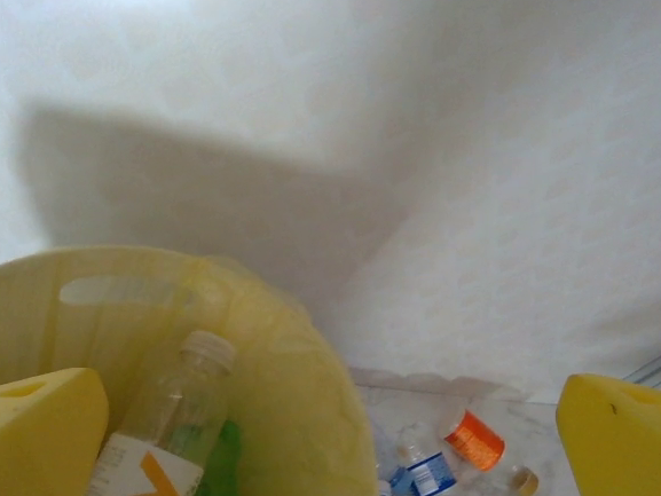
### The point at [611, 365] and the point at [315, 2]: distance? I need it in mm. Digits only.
772

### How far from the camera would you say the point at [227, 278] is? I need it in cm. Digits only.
31.8

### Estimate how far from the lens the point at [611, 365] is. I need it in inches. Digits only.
30.0

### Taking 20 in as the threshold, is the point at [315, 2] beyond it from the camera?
No

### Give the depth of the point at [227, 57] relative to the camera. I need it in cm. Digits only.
30.6

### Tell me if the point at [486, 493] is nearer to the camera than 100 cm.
Yes

